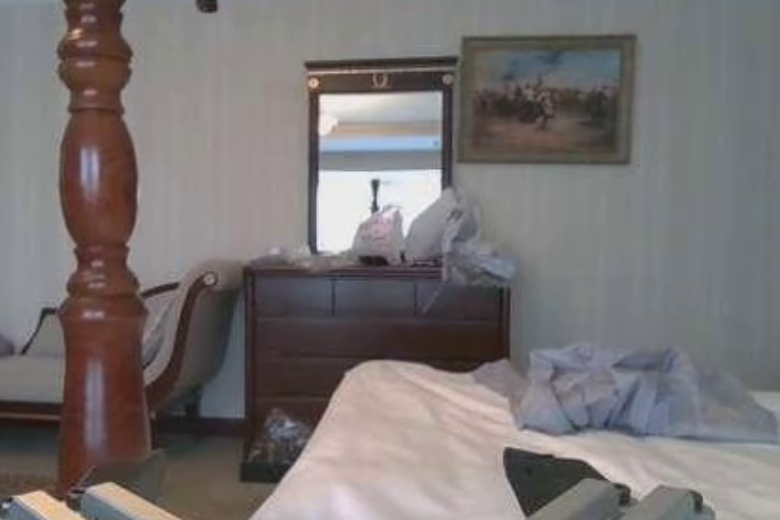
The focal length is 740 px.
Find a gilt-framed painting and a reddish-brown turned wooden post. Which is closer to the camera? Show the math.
Gilt-framed painting: pixel (543, 97), depth ≈ 358.2 cm
Reddish-brown turned wooden post: pixel (102, 426), depth ≈ 75.0 cm
Comparison: 75.0 < 358.2
Answer: reddish-brown turned wooden post
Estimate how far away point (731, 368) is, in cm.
347.9
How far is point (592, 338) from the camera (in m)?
3.57
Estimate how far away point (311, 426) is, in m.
3.30
